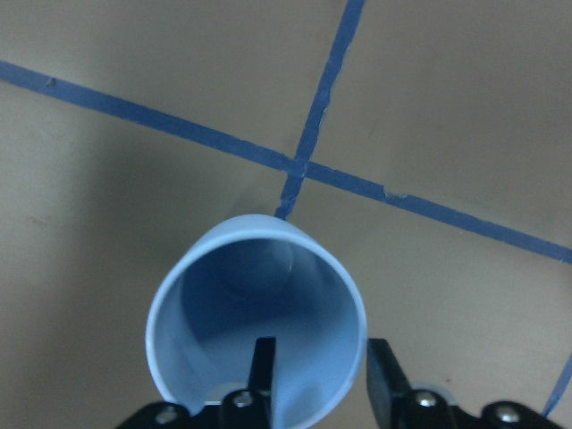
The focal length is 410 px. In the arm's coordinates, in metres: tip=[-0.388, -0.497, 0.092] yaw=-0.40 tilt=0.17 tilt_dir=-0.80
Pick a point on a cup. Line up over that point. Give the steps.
Cup: at (255, 279)
Spot straight below the gripper: (290, 295)
Error right in the picture ~ -0.019 m
Error up in the picture ~ 0.004 m
Picture right, in the arm's axes = (cos(yaw), sin(yaw)) = (cos(-0.40), sin(-0.40)) = (0.921, -0.389)
Picture up, in the arm's axes = (-sin(yaw), cos(yaw)) = (0.389, 0.921)
Move = error right * picture right + error up * picture up = -0.019 * (0.921, -0.389) + 0.004 * (0.389, 0.921) = (-0.016, 0.011) m
Goal = tip + move = (-0.388, -0.497) + (-0.016, 0.011) = (-0.404, -0.486) m
Length of the move = sqrt((-0.016)**2 + 0.011**2) = 0.019 m
Already lined up (within 0.02 m)? 0.019 < 0.02, so yes
